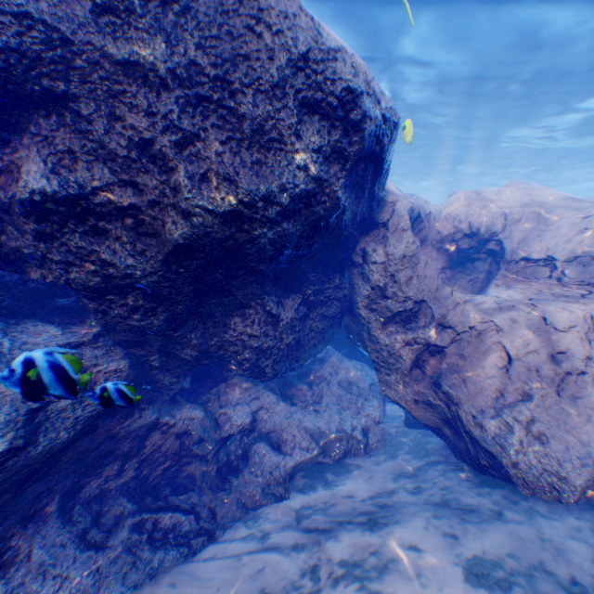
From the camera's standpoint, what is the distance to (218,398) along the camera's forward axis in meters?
5.98

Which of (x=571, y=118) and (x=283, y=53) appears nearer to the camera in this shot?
(x=283, y=53)

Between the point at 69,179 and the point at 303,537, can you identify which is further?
the point at 303,537

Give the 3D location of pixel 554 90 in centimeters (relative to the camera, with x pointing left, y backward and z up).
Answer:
(-1151, -1327, 923)

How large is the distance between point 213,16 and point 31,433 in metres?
4.89

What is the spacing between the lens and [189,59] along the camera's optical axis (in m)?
2.99

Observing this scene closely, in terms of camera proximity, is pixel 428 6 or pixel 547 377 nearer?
pixel 547 377

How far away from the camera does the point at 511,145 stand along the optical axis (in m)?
19.5

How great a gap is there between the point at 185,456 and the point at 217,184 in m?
4.72

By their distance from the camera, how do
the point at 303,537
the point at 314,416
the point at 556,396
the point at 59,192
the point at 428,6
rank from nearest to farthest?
1. the point at 59,192
2. the point at 303,537
3. the point at 556,396
4. the point at 314,416
5. the point at 428,6

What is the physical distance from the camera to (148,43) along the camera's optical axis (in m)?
2.85

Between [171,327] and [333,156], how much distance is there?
3.10 metres

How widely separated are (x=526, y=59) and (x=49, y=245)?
16.7 m

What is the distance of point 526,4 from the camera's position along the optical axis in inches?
361

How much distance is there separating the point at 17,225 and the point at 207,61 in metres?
2.56

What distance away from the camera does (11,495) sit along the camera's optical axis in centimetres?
329

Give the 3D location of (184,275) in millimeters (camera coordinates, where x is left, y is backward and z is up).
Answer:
(1402, -3693, 271)

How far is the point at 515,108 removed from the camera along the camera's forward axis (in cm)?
1503

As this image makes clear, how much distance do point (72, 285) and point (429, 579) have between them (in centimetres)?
472

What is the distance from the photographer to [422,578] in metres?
2.83

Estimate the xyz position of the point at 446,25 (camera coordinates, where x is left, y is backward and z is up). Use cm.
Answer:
(-520, -1030, 942)

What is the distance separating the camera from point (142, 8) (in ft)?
9.10

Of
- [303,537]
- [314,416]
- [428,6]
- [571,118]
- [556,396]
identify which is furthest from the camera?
[571,118]
